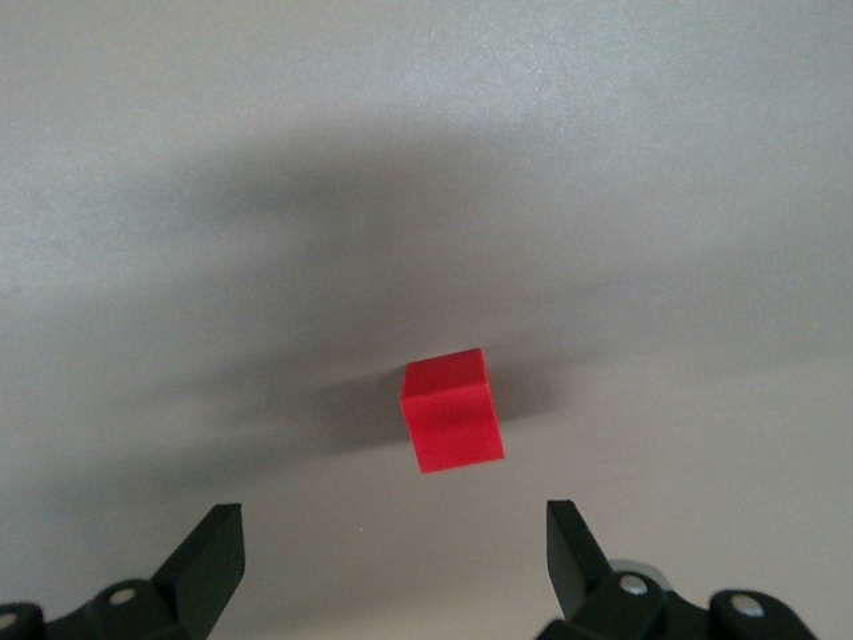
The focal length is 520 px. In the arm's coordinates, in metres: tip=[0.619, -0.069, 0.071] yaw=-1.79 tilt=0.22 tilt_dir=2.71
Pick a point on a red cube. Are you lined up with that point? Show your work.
Red cube: at (448, 407)
Going straight down, the gripper lands at: (406, 432)
Error right in the picture ~ 0.017 m
Error up in the picture ~ 0.011 m
Picture right, in the arm's axes = (cos(yaw), sin(yaw)) = (cos(-1.79), sin(-1.79)) = (-0.217, -0.976)
Picture up, in the arm's axes = (-sin(yaw), cos(yaw)) = (0.976, -0.217)
Move = error right * picture right + error up * picture up = 0.017 * (-0.217, -0.976) + 0.011 * (0.976, -0.217) = (0.007, -0.019) m
Goal = tip + move = (0.619, -0.069) + (0.007, -0.019) = (0.626, -0.088) m
Length of the move = sqrt(0.007**2 + (-0.019)**2) = 0.02025 m
Lined up (within 0.02 m)? 0.02025 >= 0.02, so no
